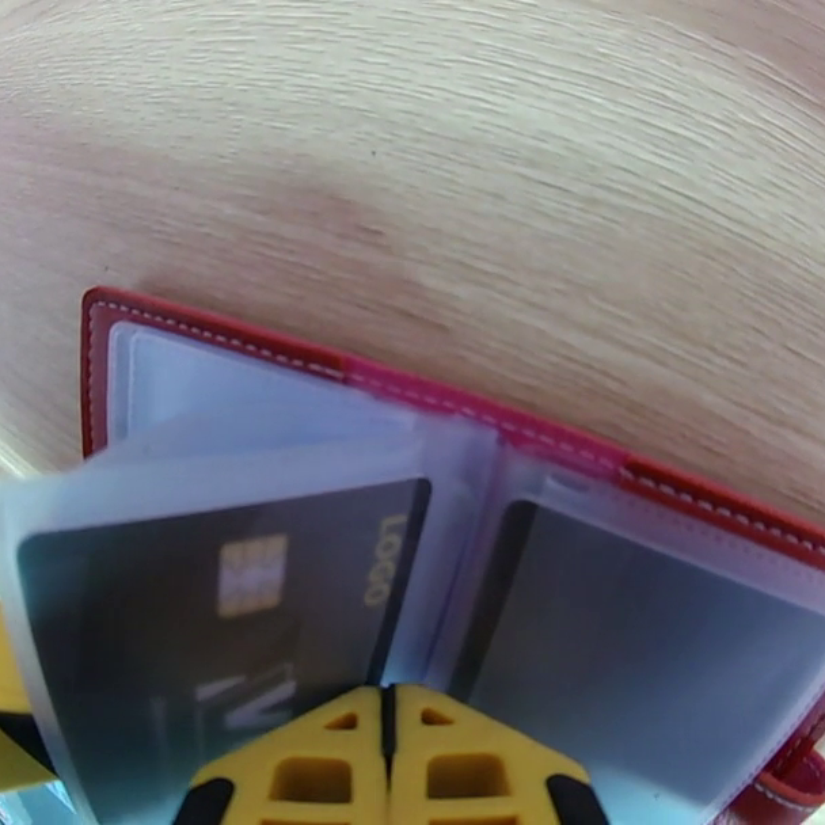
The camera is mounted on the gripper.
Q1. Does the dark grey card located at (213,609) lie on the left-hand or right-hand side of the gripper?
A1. left

